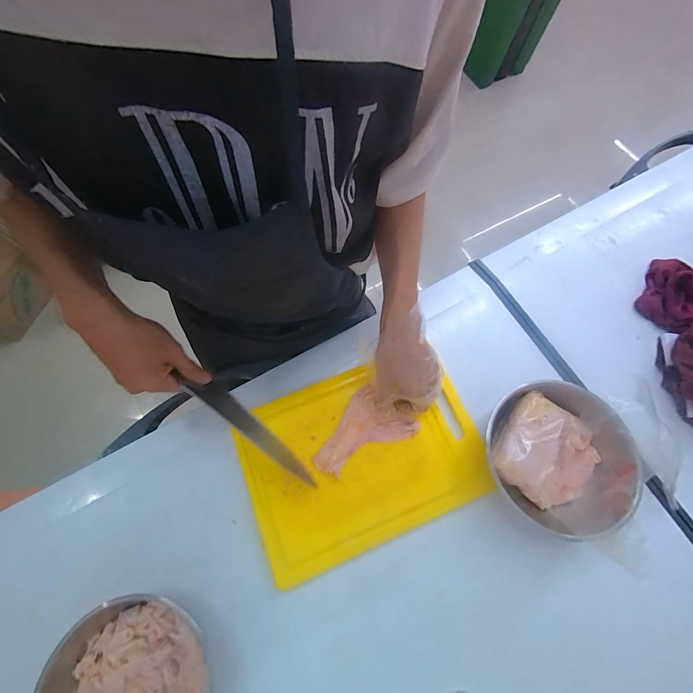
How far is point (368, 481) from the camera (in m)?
0.46
